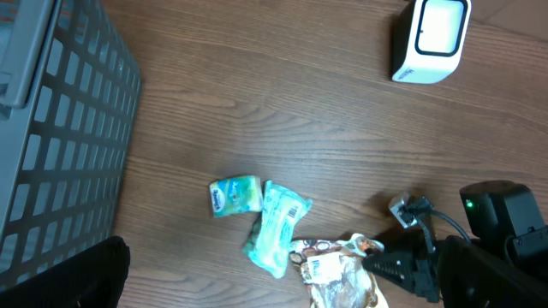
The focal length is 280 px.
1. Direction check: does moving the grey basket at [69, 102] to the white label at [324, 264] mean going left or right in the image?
Right
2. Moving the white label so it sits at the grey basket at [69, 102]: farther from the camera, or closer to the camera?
Closer
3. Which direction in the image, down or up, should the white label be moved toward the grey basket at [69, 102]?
Up
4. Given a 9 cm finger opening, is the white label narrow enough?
Yes
